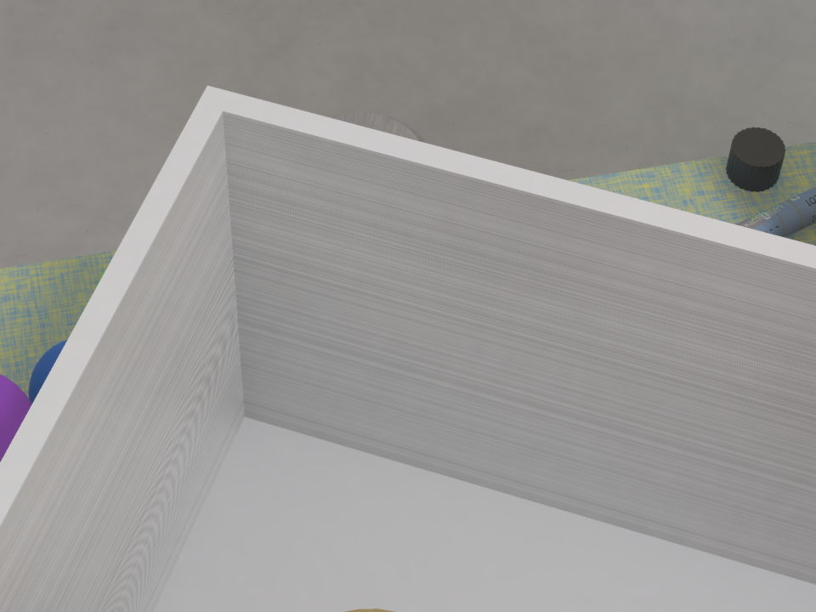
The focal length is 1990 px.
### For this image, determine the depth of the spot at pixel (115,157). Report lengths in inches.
Maybe 79 inches.

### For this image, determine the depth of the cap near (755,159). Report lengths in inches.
Maybe 42 inches.

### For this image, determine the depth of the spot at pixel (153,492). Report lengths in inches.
Maybe 34 inches.

